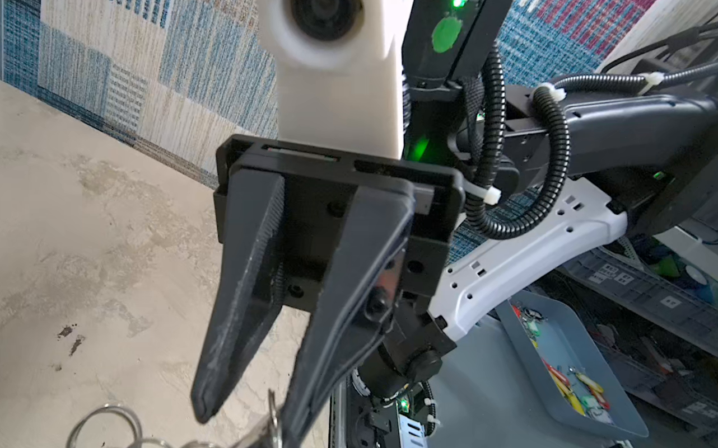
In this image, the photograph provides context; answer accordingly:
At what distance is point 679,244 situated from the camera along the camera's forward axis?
71.5 centimetres

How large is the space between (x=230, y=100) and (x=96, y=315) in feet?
1.358

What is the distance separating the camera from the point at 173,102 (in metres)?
0.637

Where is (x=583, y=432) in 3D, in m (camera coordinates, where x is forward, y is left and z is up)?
(0.732, -0.369, -0.336)

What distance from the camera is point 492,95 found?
0.750 feet

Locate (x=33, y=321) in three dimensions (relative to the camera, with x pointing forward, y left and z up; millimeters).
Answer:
(317, 328, -92)

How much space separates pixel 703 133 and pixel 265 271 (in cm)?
39.1

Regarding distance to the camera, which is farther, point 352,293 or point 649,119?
point 649,119

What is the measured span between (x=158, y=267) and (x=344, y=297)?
0.431 meters

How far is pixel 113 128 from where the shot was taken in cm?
65.4

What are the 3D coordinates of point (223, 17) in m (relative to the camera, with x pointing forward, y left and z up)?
(0.576, 0.217, 0.307)

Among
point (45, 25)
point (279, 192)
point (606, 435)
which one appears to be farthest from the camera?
point (606, 435)

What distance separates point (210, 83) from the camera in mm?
625

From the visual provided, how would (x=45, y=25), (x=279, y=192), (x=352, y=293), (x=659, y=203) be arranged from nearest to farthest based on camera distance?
(x=352, y=293) → (x=279, y=192) → (x=659, y=203) → (x=45, y=25)

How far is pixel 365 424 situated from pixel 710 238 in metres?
0.602

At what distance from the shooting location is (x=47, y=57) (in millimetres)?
584

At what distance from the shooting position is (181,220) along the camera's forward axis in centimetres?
54.2

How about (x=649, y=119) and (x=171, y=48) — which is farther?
(x=171, y=48)

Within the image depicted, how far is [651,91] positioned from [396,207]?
338mm

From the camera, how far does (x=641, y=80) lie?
372 mm

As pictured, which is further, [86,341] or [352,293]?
[86,341]

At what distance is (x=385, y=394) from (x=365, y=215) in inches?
15.20

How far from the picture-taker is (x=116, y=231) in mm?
456
